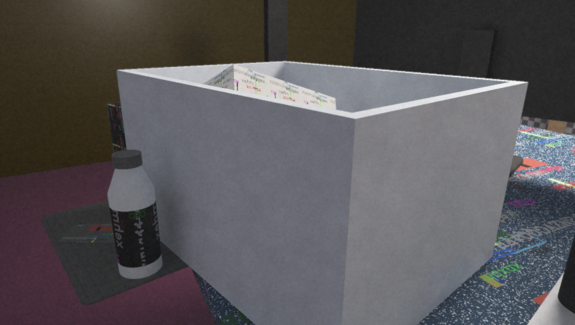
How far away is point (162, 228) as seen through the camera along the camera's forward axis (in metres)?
0.505

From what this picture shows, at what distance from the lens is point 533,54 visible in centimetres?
74.0

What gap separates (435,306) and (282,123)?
0.264 m

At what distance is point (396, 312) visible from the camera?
1.099ft

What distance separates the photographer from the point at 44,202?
2297 millimetres

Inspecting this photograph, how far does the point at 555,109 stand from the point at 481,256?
0.453 meters

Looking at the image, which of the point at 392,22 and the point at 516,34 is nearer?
the point at 516,34

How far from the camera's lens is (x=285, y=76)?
27.18 inches

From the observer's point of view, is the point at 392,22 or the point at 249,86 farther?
the point at 392,22

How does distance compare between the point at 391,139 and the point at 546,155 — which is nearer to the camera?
the point at 391,139

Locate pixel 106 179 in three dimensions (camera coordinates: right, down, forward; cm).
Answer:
(-125.9, 12.0, 266.4)

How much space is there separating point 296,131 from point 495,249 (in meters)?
0.386

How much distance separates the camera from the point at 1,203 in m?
2.282

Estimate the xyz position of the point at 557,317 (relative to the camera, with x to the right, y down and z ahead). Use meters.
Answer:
(0.219, 0.126, 0.311)

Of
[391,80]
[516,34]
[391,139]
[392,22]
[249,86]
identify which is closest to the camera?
[391,139]

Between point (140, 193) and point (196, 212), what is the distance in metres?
0.063

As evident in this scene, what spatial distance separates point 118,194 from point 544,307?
1.360 feet

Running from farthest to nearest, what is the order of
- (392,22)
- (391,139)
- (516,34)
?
(392,22)
(516,34)
(391,139)

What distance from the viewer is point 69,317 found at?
1378 millimetres

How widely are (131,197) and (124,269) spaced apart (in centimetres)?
9.2

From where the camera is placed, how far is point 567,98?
72.2 cm

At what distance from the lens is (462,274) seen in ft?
1.408

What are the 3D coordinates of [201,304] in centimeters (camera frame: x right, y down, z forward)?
(-32.4, 53.7, 145.0)
